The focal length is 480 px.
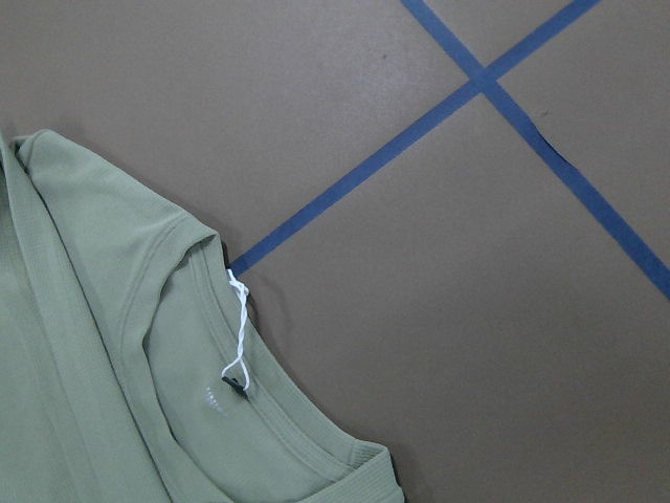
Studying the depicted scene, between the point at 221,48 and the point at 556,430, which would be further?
the point at 221,48

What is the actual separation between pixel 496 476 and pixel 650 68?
225mm

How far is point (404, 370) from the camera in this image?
25.8cm

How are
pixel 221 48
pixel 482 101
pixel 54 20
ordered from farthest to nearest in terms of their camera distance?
pixel 54 20, pixel 221 48, pixel 482 101

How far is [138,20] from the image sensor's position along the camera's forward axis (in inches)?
13.99

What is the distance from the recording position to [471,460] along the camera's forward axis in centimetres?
24.2

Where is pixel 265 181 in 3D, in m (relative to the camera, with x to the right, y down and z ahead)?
(-0.044, -0.043, 0.302)

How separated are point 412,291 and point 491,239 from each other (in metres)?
0.05

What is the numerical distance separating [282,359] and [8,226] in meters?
0.24

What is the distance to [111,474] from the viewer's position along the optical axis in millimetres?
292

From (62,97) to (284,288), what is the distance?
23.6 cm

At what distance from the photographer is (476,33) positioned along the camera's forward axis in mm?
283

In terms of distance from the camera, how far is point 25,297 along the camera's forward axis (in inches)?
13.23

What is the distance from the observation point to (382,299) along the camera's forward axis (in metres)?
0.27

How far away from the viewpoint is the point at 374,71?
0.974 feet

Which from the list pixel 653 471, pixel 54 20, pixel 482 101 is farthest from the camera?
pixel 54 20

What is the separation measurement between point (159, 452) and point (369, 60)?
0.27 m

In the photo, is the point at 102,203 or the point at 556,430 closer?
the point at 556,430

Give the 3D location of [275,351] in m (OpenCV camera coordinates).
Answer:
(-0.035, 0.059, 0.280)

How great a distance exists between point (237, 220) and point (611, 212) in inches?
8.26

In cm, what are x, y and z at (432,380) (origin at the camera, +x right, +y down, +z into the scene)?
(5.1, 6.9, 25.4)

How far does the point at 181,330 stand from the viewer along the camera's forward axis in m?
0.29
